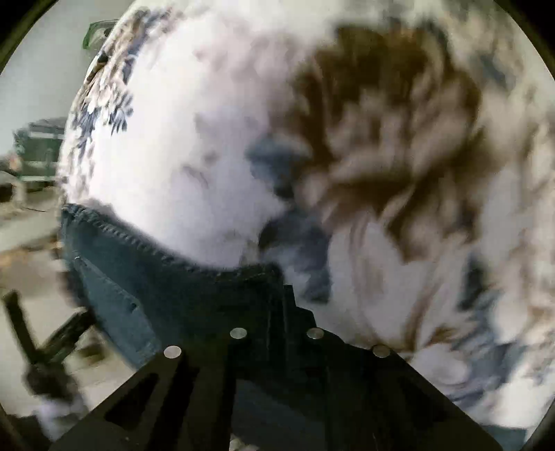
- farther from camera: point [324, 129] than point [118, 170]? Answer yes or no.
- No
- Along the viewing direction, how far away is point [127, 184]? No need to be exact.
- 88mm
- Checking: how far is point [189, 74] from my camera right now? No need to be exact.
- 67mm
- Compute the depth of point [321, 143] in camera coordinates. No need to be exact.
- 62mm
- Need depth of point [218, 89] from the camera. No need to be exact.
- 65mm
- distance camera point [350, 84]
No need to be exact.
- 55mm
